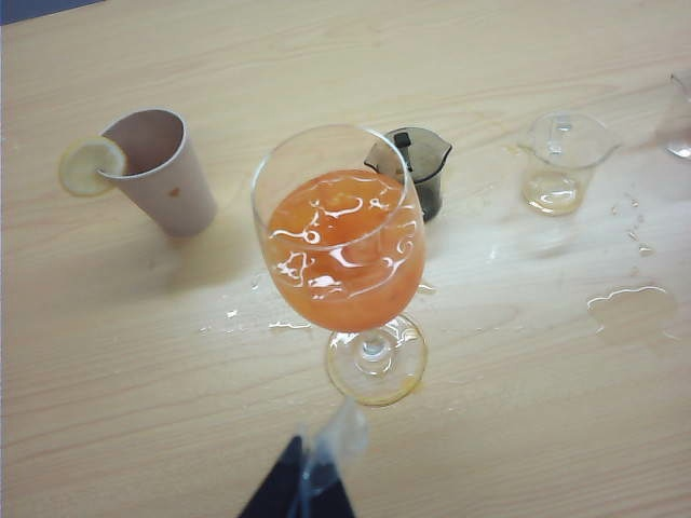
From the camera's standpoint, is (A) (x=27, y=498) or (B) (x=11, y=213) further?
(B) (x=11, y=213)

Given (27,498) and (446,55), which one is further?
(446,55)

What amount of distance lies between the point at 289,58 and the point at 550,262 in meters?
0.369

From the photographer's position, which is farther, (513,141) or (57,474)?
(513,141)

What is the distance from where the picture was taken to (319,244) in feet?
0.717

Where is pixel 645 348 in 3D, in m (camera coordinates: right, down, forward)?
(0.203, 0.061, 0.344)

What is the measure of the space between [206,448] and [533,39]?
0.503 metres

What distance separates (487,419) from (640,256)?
7.00 inches

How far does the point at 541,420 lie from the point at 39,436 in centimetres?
36.5

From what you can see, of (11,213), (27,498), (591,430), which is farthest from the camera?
(11,213)

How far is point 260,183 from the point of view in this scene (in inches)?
8.43

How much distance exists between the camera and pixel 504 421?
33.2 centimetres

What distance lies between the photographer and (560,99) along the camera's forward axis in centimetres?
47.4

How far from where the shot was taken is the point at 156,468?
34.7 cm

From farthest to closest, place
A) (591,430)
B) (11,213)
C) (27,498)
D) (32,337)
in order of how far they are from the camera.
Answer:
(11,213), (32,337), (27,498), (591,430)

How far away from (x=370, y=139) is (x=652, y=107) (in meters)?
0.364

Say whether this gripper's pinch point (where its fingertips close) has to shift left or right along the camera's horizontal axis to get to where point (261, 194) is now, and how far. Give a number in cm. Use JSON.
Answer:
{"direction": "left", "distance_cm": 3.2}

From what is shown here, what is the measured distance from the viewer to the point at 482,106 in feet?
1.587

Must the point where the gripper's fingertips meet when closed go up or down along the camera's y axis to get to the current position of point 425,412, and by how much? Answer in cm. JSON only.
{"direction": "down", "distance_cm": 6.8}

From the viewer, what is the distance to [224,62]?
1.883ft

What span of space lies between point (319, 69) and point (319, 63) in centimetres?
1.1

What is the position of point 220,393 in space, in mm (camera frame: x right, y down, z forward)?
(-100, 100, 368)

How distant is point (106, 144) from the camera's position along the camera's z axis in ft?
1.205

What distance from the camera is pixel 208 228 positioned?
1.480 feet

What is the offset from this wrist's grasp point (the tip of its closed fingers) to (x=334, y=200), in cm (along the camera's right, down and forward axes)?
(0.0, -6.6, 13.3)

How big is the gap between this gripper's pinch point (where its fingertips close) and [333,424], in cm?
26.3

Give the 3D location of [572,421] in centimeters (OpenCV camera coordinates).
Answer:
(14.4, 10.7, 32.6)
